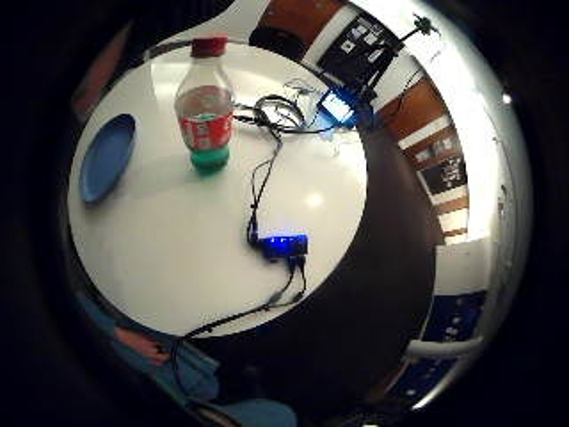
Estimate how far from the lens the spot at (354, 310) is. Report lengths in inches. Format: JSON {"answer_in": 38.9}
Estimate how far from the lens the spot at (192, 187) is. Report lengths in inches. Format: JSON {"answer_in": 8.4}
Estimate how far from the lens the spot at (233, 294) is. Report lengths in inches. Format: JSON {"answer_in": 7.7}
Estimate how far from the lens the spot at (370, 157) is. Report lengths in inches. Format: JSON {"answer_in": 76.5}
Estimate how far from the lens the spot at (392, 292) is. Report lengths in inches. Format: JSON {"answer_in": 46.2}
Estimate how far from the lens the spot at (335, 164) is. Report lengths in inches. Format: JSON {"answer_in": 15.2}
